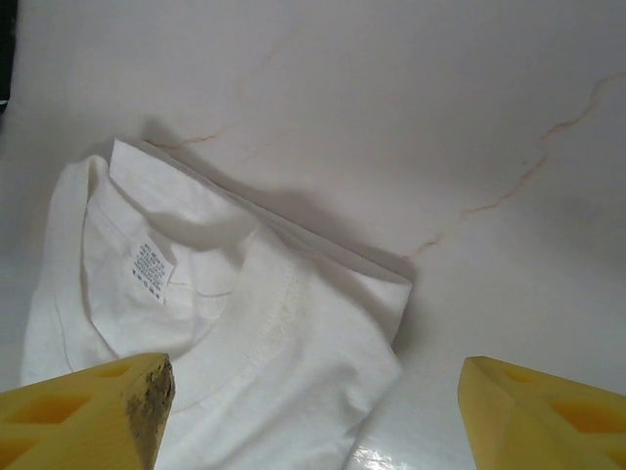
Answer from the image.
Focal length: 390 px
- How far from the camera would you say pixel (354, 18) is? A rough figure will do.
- 16 centimetres from the camera.
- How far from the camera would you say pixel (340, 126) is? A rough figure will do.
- 17 centimetres from the camera.
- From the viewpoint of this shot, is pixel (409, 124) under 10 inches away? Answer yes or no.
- Yes
